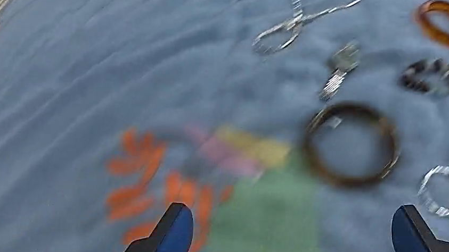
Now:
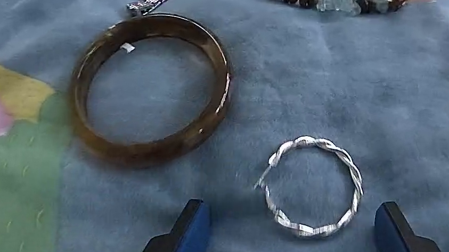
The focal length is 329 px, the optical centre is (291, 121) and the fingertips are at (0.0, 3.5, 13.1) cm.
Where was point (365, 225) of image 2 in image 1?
out of view
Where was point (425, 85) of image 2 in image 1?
out of view
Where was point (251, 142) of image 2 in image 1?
[412, 171]
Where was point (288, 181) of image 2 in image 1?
[432, 189]
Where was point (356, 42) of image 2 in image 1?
out of view
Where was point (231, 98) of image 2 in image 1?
[401, 151]
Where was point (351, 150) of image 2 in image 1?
out of view
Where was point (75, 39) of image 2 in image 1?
[291, 115]
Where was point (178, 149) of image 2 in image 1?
[378, 178]
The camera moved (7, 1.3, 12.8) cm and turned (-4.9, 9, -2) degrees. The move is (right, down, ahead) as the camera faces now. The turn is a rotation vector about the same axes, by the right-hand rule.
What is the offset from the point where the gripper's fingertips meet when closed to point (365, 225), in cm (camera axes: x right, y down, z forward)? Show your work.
Same point in image 1: out of view, so can't triangulate
Estimated depth ≈ 11.7 cm
Right of the camera ≈ 2.8 cm
Down from the camera ≈ 3.9 cm
Offset = (right, down, depth) − fingertips = (2.8, 3.9, 11.7) − (0.0, 3.5, 13.1) = (2.8, 0.4, -1.4) cm
Between the fingers? maybe
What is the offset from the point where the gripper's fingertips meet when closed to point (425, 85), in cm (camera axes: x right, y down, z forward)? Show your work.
Same point in image 1: out of view, so can't triangulate
Estimated depth ≈ 15.3 cm
Right of the camera ≈ 6.6 cm
Down from the camera ≈ -1.8 cm
Offset = (right, down, depth) − fingertips = (6.6, -1.8, 15.3) − (0.0, 3.5, 13.1) = (6.6, -5.3, 2.2) cm
Between the fingers? no
